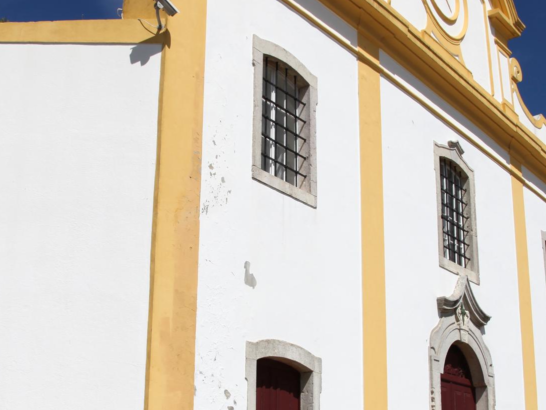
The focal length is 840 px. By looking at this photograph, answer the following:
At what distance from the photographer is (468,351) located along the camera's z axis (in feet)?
35.2

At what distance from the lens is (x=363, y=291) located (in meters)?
8.56

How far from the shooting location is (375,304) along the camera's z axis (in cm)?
870

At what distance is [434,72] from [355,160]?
2699 mm

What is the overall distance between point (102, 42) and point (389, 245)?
4.05 metres

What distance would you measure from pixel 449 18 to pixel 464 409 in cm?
566

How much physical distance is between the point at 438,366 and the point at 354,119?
10.2 ft

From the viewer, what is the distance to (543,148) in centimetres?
1403

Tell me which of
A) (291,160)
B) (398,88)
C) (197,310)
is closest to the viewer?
(197,310)

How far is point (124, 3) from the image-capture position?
24.0ft

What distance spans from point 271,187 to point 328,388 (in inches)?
77.0

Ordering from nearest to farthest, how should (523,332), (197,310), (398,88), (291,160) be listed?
(197,310), (291,160), (398,88), (523,332)

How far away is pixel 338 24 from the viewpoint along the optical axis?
30.3ft

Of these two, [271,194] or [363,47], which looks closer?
[271,194]

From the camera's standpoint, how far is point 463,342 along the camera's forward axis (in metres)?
10.5

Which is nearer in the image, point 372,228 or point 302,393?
point 302,393

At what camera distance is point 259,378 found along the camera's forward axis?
281 inches

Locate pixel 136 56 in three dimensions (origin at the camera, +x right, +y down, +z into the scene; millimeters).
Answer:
(-1101, -1193, 6764)

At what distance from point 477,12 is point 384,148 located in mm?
5032

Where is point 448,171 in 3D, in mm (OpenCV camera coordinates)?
(2375, -444, 11421)

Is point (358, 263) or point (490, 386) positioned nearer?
point (358, 263)

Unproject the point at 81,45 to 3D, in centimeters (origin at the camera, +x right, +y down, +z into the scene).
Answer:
(-156, -130, 682)

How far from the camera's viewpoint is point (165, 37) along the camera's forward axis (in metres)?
6.78
